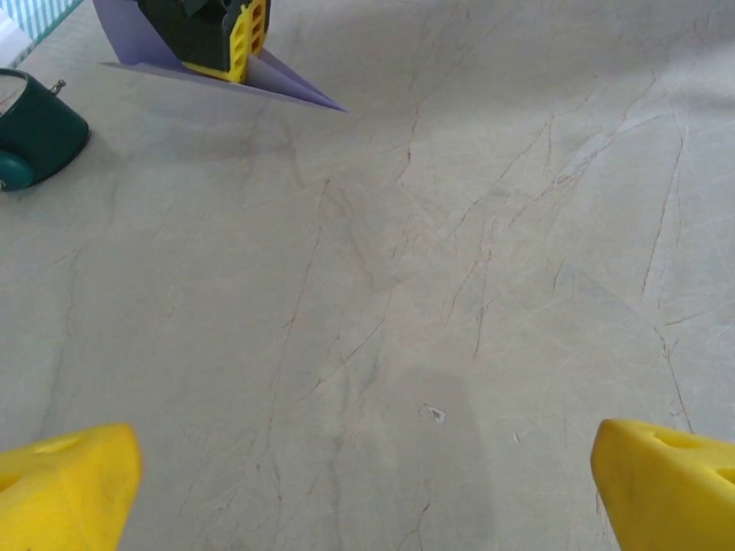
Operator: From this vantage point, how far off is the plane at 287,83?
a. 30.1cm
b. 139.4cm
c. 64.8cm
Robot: a. 30.1cm
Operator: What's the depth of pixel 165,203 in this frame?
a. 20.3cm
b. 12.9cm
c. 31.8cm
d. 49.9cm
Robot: c. 31.8cm
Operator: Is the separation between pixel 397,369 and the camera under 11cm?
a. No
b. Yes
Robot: a. No
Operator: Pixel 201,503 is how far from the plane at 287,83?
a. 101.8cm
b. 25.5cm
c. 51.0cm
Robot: b. 25.5cm
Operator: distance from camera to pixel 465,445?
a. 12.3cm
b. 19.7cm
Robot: b. 19.7cm
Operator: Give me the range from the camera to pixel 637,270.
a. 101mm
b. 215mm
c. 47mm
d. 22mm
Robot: b. 215mm
